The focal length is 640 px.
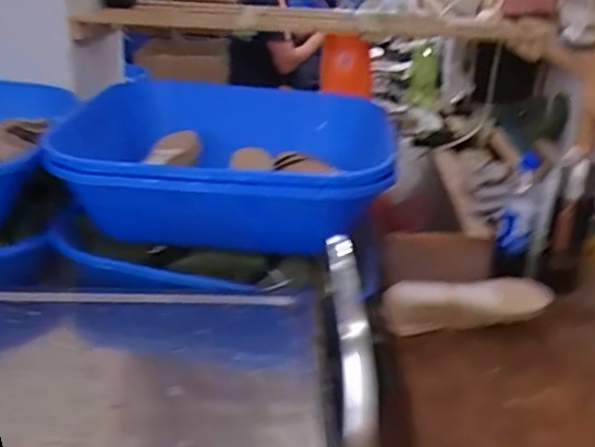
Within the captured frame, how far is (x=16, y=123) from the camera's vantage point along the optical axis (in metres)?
1.26

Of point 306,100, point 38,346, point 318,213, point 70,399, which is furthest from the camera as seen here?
point 306,100

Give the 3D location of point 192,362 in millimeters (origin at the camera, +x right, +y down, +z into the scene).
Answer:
(-149, 196, 898)

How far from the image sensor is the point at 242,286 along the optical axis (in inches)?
41.22

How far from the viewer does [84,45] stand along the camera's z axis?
5.269ft

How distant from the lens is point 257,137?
1.49 m

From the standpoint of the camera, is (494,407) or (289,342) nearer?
(494,407)

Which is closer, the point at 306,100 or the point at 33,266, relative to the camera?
the point at 33,266

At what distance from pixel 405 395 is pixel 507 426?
0.14 m

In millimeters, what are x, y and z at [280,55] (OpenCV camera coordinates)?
(-73, -732, 2764)

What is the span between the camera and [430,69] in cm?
220.1

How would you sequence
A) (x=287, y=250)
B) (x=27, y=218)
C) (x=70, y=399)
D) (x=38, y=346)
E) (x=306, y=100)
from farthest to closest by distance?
(x=306, y=100) > (x=27, y=218) > (x=287, y=250) > (x=38, y=346) > (x=70, y=399)

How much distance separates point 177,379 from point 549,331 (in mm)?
576

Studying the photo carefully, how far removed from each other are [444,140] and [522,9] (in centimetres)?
42.1

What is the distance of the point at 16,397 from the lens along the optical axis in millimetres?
778

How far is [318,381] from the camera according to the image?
0.88 m

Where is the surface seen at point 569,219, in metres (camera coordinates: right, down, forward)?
(0.457, -0.006, 1.068)

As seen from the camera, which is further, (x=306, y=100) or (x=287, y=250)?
(x=306, y=100)

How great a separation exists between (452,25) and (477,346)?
965 mm

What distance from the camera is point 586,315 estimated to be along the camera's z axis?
41.36 inches

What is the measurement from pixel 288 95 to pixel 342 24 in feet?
1.06

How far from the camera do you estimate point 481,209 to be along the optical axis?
1415 millimetres

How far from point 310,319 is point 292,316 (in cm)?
2.7
